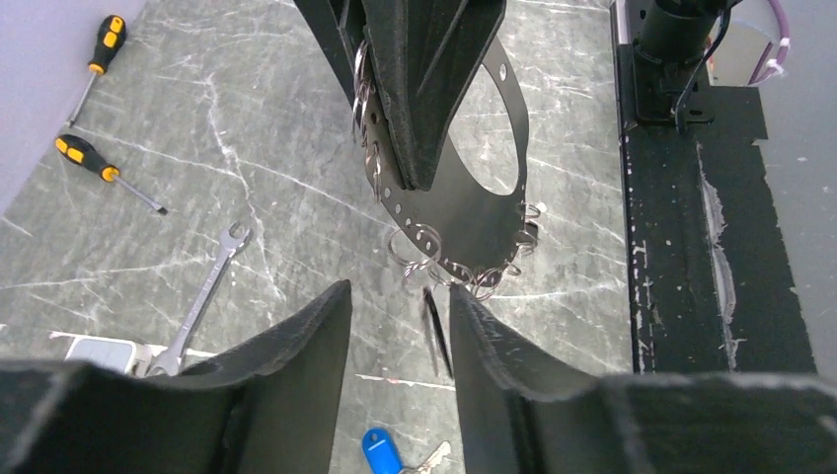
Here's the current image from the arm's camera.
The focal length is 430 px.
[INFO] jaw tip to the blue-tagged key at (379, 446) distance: 222 millimetres.
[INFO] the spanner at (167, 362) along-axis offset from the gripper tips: 73 millimetres.
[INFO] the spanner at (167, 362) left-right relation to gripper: Left.
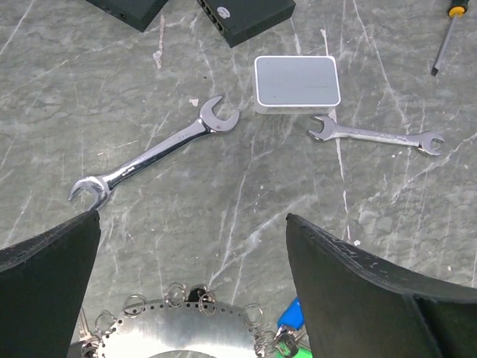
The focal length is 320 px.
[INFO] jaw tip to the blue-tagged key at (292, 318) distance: 261 millimetres.
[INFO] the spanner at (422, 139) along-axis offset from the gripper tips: 217 millimetres.
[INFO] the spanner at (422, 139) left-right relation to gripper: Right.
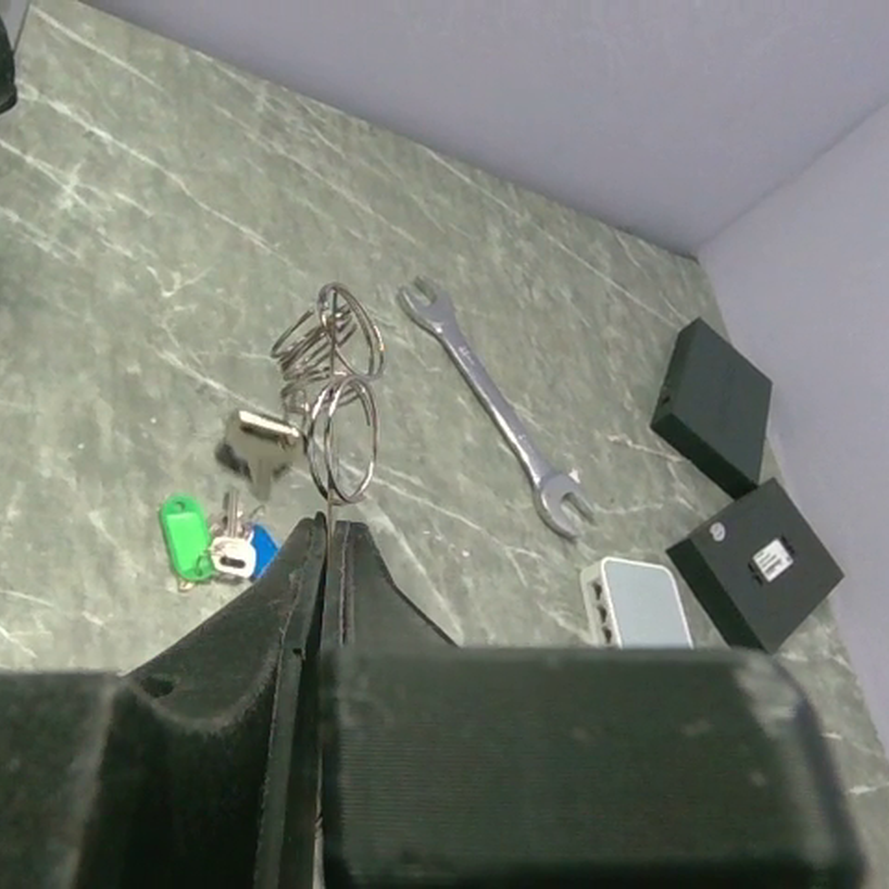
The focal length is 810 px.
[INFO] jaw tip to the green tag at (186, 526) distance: 288 millimetres.
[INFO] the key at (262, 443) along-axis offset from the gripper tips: 215 millimetres.
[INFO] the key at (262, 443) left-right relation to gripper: Left.
